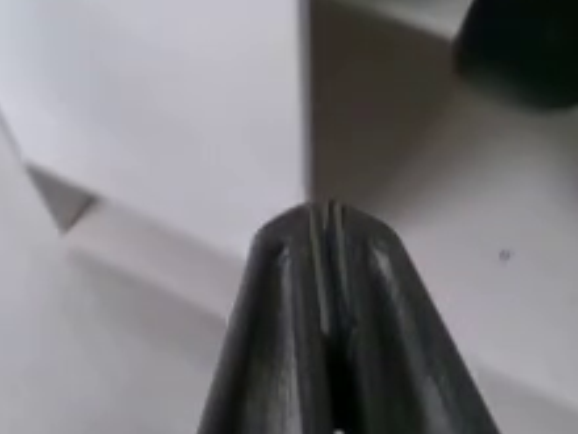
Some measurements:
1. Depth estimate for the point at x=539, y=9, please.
About 0.465 metres
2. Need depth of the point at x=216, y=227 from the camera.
About 0.726 metres
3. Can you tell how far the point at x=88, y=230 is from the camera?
About 0.829 metres
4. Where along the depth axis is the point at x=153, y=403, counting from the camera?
About 0.738 metres
